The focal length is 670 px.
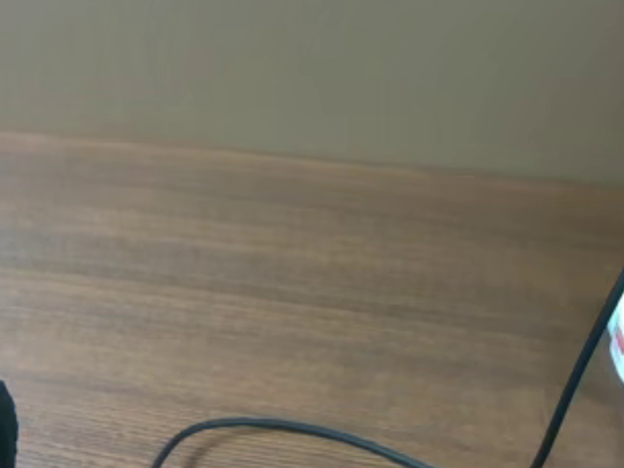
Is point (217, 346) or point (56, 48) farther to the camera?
point (56, 48)

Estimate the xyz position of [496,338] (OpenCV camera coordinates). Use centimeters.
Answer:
(11.4, 6.4, 41.2)

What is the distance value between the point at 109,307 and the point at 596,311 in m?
0.32

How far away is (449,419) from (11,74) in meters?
0.55

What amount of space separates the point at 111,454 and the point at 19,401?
0.07 meters

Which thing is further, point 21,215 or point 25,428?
point 21,215

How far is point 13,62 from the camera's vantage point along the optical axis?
2.137 ft

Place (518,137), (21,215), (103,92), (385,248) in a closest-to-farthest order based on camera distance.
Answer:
(385,248) → (21,215) → (518,137) → (103,92)

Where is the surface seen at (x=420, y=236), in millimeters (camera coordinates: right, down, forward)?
(85, 1, 519)

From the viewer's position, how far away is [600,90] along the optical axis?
1.876 ft

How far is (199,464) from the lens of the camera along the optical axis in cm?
32.5

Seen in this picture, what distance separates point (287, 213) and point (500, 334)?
204 mm

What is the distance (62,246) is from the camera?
0.50 metres

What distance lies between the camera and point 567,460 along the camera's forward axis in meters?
0.33

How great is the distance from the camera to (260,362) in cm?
39.0

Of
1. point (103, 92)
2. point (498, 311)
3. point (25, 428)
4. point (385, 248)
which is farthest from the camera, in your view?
point (103, 92)

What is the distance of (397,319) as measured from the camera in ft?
1.40

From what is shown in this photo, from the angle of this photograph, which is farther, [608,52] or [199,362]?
[608,52]

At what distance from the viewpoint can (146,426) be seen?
0.34 metres

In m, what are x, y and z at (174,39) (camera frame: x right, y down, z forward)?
(-0.127, -0.182, 0.612)

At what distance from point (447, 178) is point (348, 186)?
0.309 ft

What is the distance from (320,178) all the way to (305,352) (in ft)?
0.79

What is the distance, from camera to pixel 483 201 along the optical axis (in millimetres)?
574
